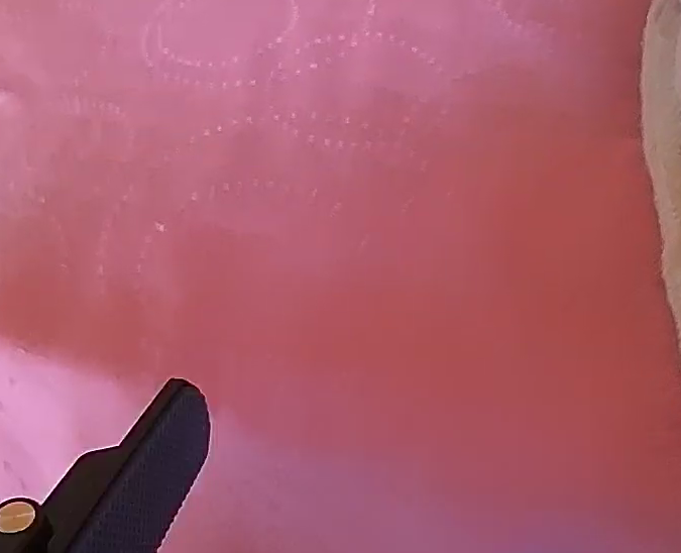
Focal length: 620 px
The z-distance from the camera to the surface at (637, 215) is 23.2 cm.
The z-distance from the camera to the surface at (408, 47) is 33.4 cm.
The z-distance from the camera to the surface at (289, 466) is 19.3 cm.
